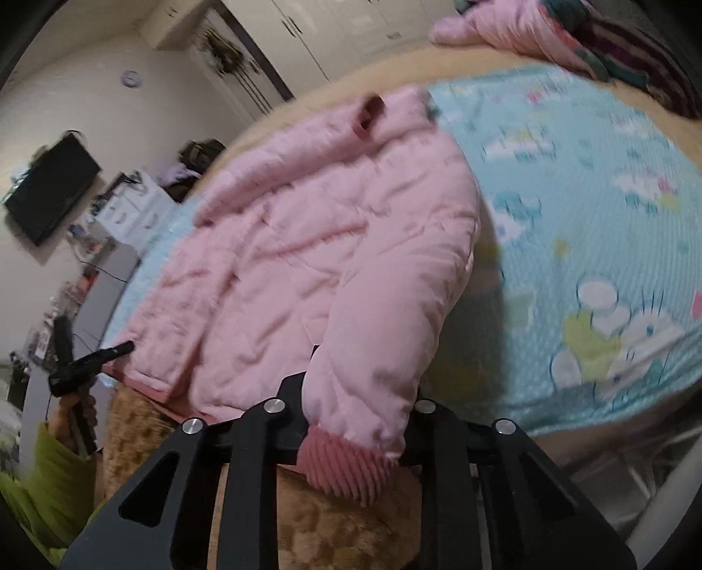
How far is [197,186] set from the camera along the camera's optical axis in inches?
41.03

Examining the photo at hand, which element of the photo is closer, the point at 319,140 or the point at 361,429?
the point at 361,429

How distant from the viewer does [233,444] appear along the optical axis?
2.36 inches

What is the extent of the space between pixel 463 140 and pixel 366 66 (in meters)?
1.571

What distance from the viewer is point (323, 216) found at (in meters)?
0.281

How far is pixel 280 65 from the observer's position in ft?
6.392

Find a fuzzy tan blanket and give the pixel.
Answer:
(333, 530)

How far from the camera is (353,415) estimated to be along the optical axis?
0.231 feet

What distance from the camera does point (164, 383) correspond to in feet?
0.774

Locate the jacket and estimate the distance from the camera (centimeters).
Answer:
[285,245], 28.0 centimeters

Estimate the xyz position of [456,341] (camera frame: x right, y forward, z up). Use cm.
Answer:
(7.1, 16.5, -3.5)

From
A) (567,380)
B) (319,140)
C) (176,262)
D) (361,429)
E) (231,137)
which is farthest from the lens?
(231,137)

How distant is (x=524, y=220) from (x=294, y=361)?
211mm

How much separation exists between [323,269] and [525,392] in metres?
0.178

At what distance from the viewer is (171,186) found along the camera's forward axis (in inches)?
62.70

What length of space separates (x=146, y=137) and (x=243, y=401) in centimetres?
272.6

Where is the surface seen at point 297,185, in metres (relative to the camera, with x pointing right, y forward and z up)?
(-0.077, 0.378, 0.153)

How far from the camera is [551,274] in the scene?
0.150 m

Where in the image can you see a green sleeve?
(48, 482)

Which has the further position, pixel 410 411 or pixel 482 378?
pixel 482 378

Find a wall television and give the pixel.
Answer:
(48, 188)
